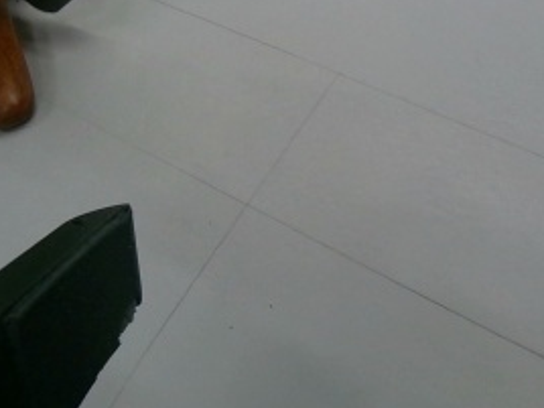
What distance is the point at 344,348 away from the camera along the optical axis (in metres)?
0.177

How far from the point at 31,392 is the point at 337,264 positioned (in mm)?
142

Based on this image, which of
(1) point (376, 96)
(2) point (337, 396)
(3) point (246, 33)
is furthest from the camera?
(3) point (246, 33)

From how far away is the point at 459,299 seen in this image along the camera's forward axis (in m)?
0.181

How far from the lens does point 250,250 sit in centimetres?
19.9

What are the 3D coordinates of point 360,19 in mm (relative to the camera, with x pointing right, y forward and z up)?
(53, 257, 110)

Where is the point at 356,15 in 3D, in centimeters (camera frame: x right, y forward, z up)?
(5.1, 25.9, 11.3)

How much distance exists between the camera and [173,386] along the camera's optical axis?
0.177 meters

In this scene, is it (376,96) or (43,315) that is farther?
(376,96)

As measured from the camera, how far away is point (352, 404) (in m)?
0.167

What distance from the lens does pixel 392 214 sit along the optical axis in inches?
7.90

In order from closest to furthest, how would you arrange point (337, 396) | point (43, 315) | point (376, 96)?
point (43, 315)
point (337, 396)
point (376, 96)

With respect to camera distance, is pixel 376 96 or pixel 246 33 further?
pixel 246 33

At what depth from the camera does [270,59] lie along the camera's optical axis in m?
0.248

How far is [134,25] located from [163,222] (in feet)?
0.439

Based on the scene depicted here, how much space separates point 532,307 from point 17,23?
32.1 cm

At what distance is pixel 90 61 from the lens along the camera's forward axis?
25.9 cm

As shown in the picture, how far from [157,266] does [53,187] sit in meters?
0.070

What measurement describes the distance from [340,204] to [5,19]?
215 millimetres

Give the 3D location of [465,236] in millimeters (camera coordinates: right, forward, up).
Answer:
(88, 193, -15)

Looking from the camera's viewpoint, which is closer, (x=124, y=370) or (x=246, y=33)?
(x=124, y=370)

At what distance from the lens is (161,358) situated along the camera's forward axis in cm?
18.3

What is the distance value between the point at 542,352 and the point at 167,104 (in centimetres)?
21.1
